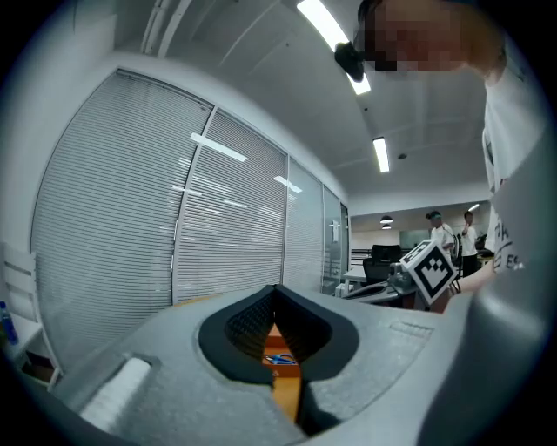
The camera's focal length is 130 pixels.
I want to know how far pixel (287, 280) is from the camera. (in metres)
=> 1.548 m.
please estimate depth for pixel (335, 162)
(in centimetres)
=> Maybe 324.8 cm.
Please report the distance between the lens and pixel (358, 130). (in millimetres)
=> Estimated at 2223 mm.
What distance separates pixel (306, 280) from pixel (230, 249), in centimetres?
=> About 134.4 cm.
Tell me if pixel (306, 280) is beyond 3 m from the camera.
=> No.
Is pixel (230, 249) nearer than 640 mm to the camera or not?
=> No.
